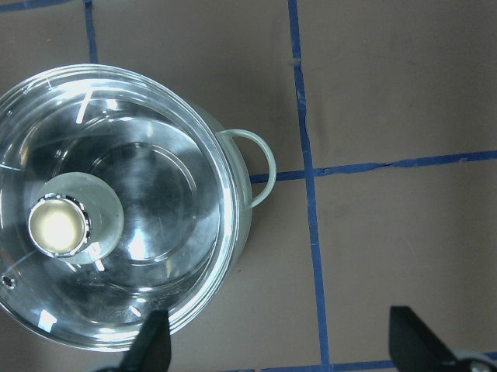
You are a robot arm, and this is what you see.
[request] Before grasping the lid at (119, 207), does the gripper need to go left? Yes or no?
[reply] yes
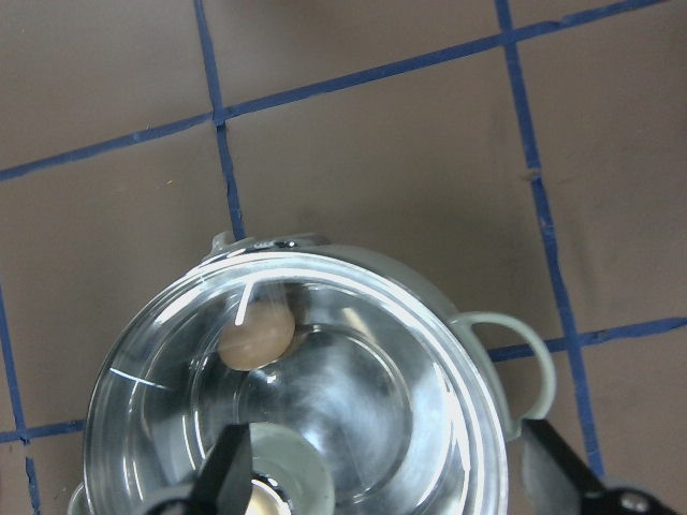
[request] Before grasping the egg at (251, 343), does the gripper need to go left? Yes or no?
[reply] yes
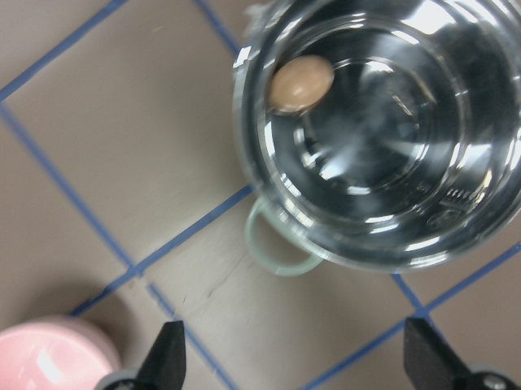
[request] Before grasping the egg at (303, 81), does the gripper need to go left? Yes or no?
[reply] no
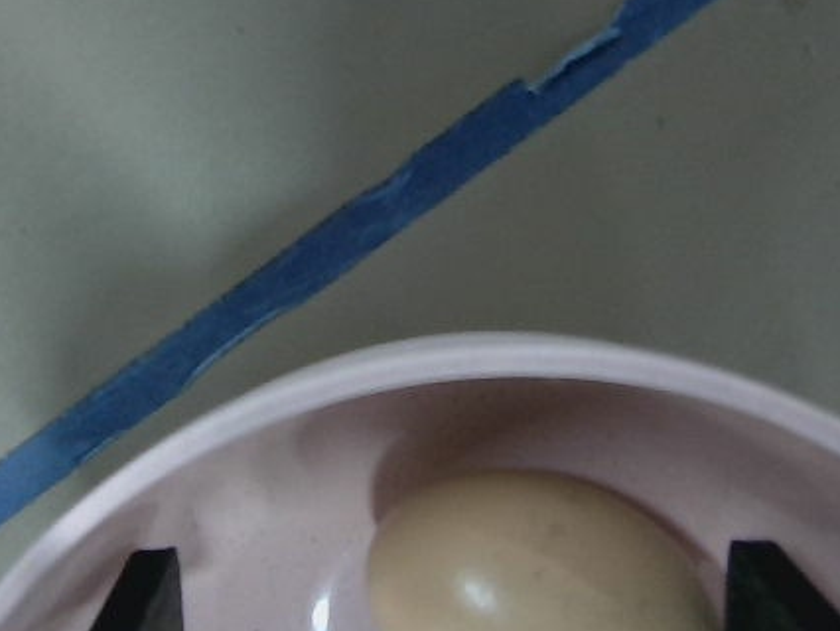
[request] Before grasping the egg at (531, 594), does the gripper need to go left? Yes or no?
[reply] no
